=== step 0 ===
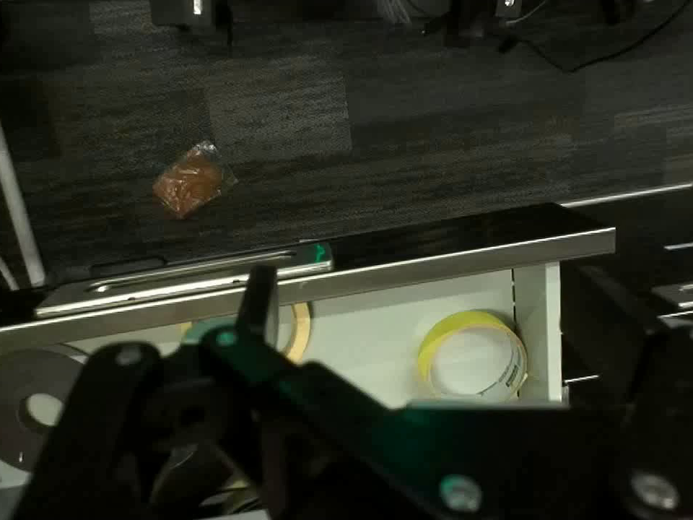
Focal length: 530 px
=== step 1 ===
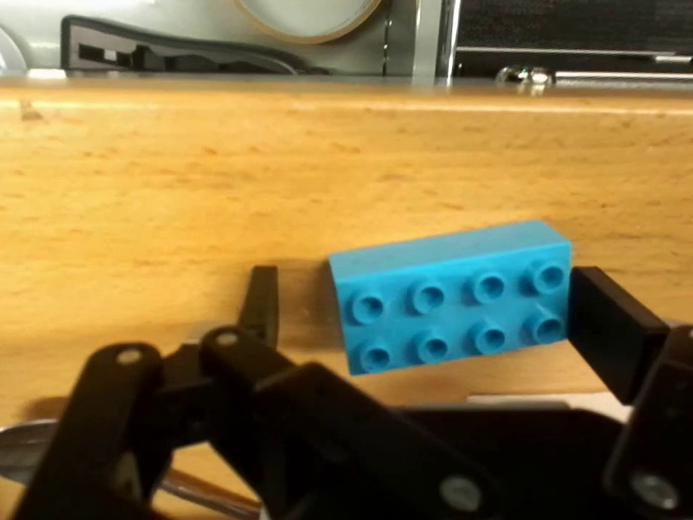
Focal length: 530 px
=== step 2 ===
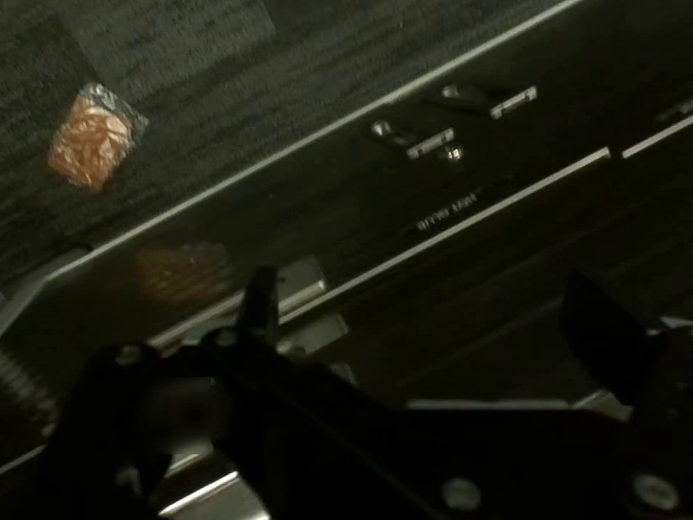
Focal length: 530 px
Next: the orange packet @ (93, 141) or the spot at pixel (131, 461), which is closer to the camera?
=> Closer: the spot at pixel (131, 461)
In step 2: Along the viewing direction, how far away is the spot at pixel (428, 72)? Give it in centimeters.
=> The spot at pixel (428, 72) sits about 106 centimetres away.
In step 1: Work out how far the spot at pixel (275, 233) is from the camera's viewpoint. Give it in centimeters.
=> Roughly 16 centimetres.
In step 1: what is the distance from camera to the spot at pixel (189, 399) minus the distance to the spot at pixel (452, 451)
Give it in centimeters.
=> About 4 centimetres.
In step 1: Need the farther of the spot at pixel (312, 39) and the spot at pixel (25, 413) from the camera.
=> The spot at pixel (312, 39), it's more distant.
